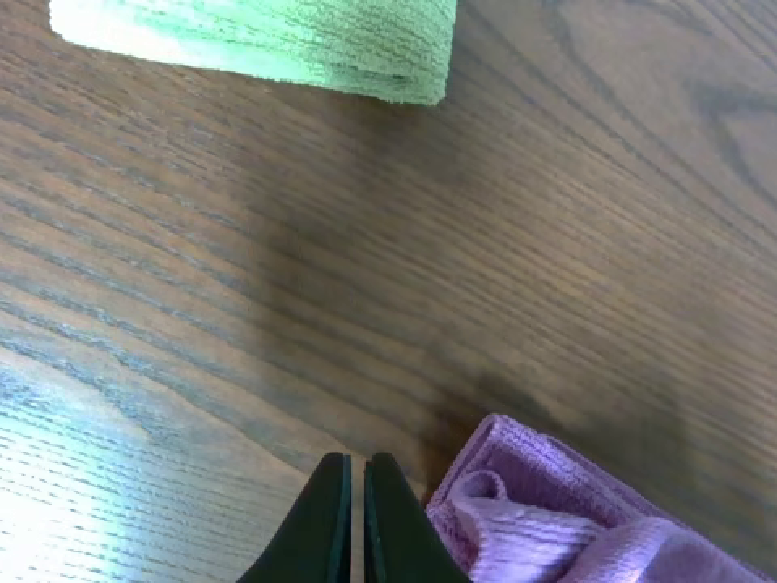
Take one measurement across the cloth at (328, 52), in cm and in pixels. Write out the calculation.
Physical size ≈ 12.7 cm
Edge pixels: (117, 52), (449, 52)
Size in pixels = 449 - 117 = 332 px
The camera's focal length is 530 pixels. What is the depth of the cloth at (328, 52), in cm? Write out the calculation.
Depth = focal length × physical size / size in pixels = 530 × 12.7 / 332 = 20.3 cm
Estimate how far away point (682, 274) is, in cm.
26.9
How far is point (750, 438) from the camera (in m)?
0.279
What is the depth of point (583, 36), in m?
0.257
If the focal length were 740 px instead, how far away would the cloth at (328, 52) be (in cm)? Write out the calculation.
Depth = focal length × physical size / size in pixels = 740 × 12.7 / 332 = 28.3 cm
